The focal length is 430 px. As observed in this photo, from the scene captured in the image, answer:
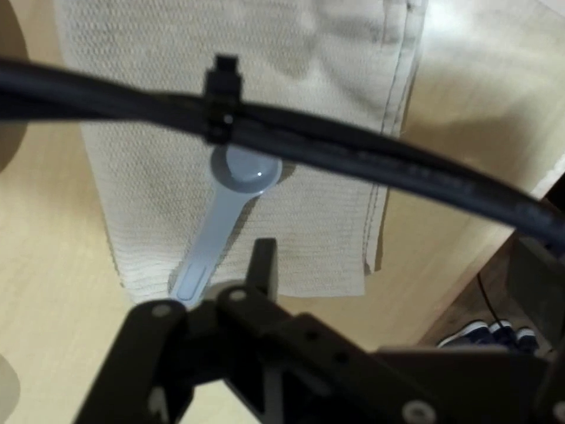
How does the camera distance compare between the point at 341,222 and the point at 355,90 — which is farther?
the point at 341,222

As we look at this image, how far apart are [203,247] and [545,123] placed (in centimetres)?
25.4

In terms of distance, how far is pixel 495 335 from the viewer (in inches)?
72.11

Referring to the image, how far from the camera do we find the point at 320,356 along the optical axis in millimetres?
85

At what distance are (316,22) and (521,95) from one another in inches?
6.04

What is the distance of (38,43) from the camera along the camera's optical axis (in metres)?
0.222

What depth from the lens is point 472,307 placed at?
175.2 cm

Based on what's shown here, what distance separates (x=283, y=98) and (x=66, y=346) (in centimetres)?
26.4

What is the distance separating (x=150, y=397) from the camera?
3.32 inches

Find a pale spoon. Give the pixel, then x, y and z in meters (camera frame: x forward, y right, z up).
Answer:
(209, 232), at (0.275, -0.046, -0.013)

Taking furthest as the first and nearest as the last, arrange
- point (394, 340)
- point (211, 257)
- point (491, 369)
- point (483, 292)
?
point (483, 292) → point (394, 340) → point (211, 257) → point (491, 369)

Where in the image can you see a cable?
(300, 141)

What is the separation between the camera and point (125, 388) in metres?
0.085

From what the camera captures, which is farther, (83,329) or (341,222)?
(83,329)

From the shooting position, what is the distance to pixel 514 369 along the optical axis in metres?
0.088

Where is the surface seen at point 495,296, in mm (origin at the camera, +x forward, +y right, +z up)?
(1707, 871, -346)

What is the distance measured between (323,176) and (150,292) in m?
0.145

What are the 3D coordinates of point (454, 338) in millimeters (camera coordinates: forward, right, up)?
(1826, 746, -549)

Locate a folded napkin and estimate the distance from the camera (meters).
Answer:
(312, 218), 0.295 meters

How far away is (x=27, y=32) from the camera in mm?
218
